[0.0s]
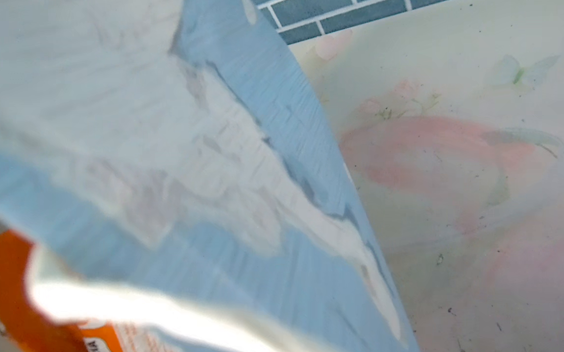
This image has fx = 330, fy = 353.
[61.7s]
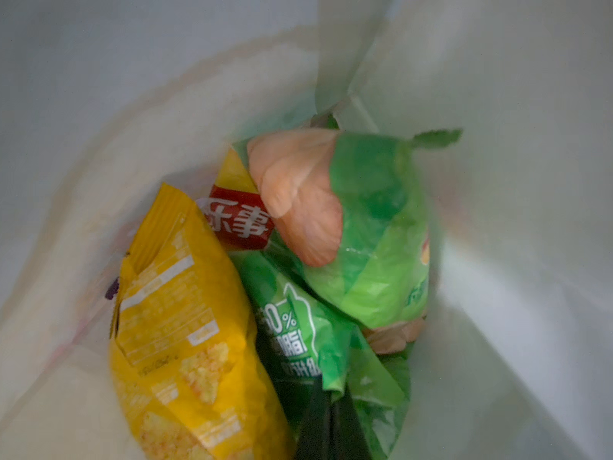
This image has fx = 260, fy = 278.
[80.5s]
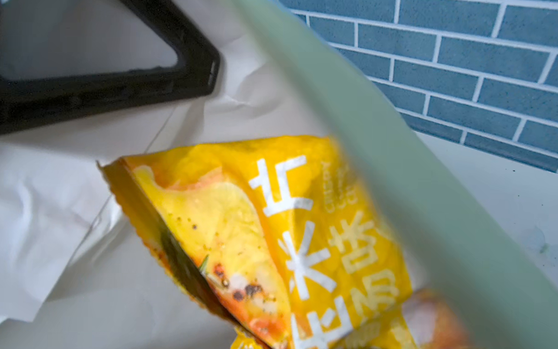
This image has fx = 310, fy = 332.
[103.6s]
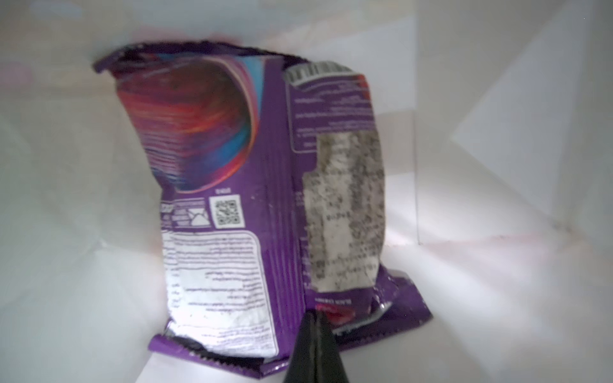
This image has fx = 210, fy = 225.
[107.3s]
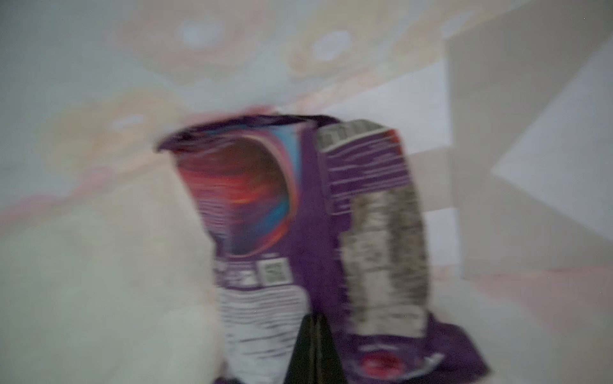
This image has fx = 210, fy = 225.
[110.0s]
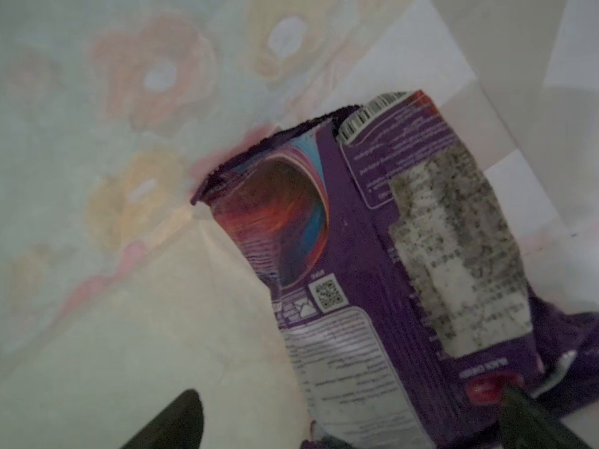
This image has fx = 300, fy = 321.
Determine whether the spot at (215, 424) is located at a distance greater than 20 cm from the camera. Yep.
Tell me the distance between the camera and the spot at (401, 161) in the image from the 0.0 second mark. I'd estimate 31.9 cm.
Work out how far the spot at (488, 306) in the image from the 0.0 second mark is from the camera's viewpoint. The spot at (488, 306) in the image from the 0.0 second mark sits about 21.8 cm away.
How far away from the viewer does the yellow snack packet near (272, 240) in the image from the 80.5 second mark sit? About 8.1 cm from the camera.
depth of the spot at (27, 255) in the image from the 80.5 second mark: It's 10.5 cm away.
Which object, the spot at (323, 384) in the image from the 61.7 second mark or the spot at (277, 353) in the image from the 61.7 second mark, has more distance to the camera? It would be the spot at (277, 353) in the image from the 61.7 second mark.
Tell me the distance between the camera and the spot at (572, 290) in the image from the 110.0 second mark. Somewhere near 14.4 cm.
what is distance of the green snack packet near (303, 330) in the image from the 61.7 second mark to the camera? Estimated at 10.3 cm.
